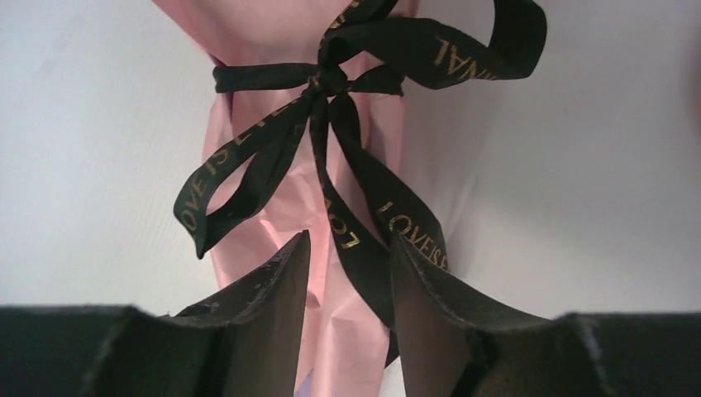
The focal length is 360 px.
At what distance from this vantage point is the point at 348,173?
0.137 m

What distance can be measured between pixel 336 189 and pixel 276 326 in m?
0.070

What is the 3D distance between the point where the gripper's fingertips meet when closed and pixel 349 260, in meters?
0.009

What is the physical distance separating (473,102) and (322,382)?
16.7 cm

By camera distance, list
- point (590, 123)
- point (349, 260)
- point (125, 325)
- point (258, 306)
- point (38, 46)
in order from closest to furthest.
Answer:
1. point (125, 325)
2. point (258, 306)
3. point (349, 260)
4. point (590, 123)
5. point (38, 46)

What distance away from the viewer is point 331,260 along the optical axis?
166 mm

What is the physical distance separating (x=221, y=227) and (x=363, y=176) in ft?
0.201

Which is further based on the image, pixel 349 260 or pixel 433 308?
pixel 349 260

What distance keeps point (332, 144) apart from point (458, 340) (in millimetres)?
99

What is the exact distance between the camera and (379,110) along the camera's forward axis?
137 mm

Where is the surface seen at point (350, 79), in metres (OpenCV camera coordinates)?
(-0.001, -0.047, 0.141)

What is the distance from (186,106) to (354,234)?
0.159 meters

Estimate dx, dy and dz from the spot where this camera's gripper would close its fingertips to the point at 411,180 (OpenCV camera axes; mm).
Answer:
(35, -27, 57)

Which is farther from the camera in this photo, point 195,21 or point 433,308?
point 195,21

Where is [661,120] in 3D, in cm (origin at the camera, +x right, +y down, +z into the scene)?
(15.4, -3.9, 17.6)

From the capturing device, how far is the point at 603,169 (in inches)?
7.27

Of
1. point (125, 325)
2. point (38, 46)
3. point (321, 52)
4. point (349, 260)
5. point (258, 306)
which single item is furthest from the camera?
point (38, 46)

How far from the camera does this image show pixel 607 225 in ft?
0.617

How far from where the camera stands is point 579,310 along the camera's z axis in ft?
0.648

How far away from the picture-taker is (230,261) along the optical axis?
0.198 m

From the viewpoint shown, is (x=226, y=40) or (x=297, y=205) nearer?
(x=226, y=40)

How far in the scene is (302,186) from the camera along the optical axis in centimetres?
19.1

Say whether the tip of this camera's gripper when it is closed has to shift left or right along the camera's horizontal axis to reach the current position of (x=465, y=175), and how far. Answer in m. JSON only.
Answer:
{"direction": "right", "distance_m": 0.065}

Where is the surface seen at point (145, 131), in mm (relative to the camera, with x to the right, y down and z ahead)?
(-141, -46, 241)

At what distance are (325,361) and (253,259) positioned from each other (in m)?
0.069

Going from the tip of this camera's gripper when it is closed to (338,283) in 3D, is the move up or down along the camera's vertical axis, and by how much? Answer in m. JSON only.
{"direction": "down", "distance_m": 0.022}

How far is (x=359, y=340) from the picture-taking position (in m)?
0.172
